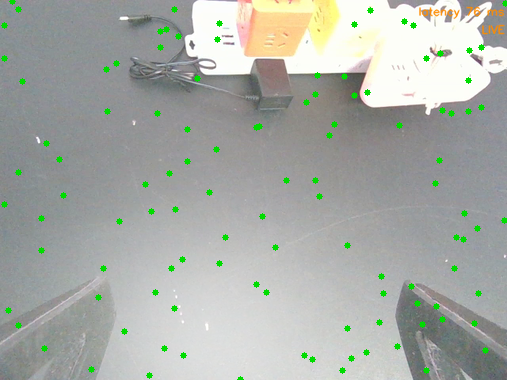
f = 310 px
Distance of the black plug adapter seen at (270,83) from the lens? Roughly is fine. 323 mm
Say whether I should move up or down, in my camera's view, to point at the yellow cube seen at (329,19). Up
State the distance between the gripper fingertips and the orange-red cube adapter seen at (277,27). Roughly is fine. 278 mm
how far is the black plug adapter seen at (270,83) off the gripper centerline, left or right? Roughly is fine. 13 mm right
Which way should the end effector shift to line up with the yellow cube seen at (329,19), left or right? Right
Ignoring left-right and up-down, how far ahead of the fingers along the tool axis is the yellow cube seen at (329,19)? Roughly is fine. 288 mm
